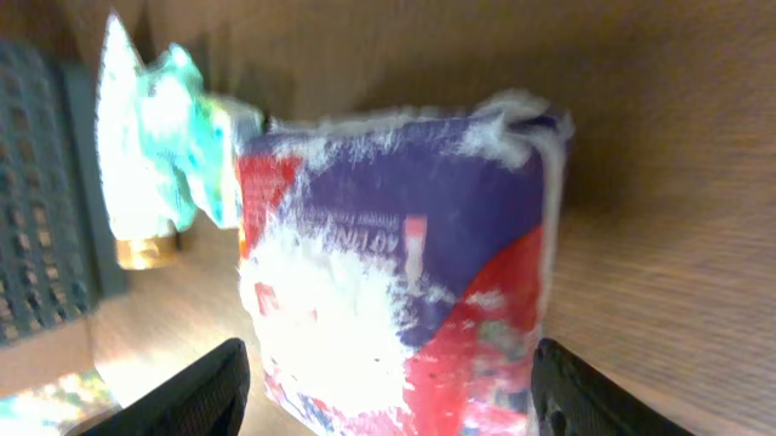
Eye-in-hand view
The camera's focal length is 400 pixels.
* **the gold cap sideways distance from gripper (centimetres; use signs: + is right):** -21.6
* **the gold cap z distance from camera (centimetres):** 34.8
